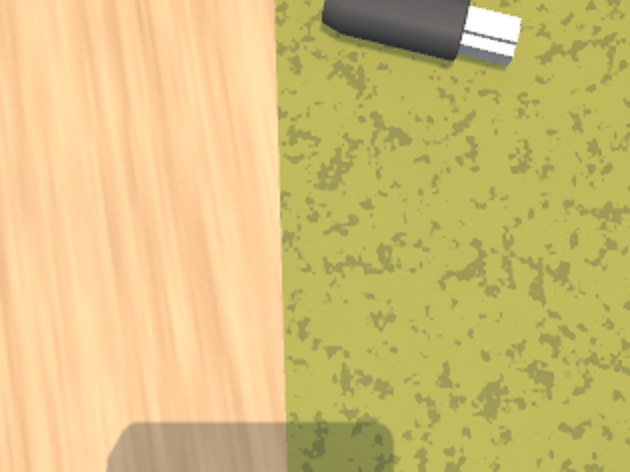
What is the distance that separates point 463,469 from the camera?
230mm

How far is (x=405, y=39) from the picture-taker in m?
0.24

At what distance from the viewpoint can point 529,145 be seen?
248 mm

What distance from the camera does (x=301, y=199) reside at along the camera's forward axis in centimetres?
24.5

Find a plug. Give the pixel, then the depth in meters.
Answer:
(417, 19), 0.241 meters

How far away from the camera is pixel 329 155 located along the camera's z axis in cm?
24.7

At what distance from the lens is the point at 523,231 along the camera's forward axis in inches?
9.55

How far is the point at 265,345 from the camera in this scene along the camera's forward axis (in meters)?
0.24

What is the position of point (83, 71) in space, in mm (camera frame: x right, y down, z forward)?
(-65, -46, 254)

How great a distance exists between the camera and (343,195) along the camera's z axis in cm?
24.5
